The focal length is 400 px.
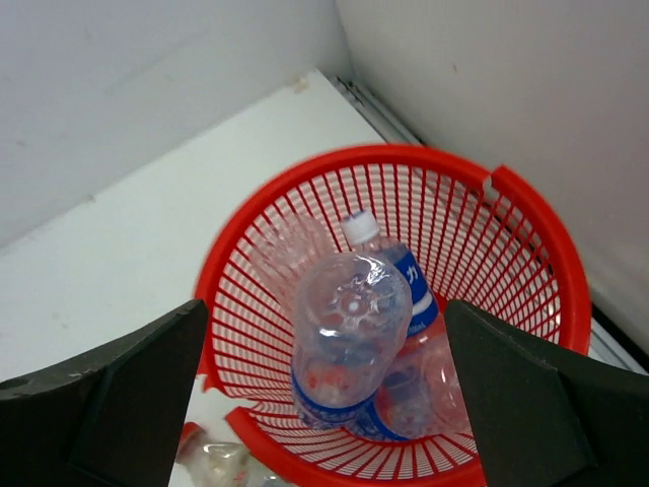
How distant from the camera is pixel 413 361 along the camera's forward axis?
11.09 inches

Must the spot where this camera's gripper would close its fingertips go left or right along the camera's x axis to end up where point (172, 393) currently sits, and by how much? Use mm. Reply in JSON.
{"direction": "left", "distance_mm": 45}

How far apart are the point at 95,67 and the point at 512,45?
1.662 ft

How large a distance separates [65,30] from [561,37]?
53.9 centimetres

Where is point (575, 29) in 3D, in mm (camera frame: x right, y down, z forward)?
(178, -157, 286)

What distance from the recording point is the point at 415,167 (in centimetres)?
32.4

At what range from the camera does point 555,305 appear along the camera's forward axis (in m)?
0.248

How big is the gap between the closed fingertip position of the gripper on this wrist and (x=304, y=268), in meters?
0.139

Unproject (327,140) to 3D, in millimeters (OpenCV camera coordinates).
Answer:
(-4, -162, 614)

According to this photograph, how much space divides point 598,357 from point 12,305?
0.774 m

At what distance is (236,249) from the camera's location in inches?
12.07

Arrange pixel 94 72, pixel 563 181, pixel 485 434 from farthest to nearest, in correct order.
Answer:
pixel 94 72 → pixel 563 181 → pixel 485 434

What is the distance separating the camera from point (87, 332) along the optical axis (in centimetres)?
54.1

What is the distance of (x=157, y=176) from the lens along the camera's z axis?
650 mm

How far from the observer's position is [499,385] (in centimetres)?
10.2

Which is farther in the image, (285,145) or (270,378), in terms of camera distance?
(285,145)

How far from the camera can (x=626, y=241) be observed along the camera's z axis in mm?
360

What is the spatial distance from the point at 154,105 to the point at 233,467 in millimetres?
508

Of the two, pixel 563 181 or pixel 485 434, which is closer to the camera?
pixel 485 434

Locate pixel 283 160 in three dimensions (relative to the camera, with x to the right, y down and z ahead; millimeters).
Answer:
(-71, -131, 612)

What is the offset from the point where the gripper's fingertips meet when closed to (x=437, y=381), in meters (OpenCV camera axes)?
(0.074, 0.067, 0.115)

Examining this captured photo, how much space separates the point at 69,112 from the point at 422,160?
511 millimetres

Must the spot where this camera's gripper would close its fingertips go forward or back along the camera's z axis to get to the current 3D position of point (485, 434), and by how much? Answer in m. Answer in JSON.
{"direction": "back", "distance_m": 0.037}

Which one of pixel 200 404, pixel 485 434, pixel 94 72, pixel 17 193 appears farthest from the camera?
pixel 17 193

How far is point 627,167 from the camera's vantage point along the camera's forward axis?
313mm

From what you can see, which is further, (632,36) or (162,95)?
(162,95)

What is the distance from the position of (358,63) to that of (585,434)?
0.701 metres
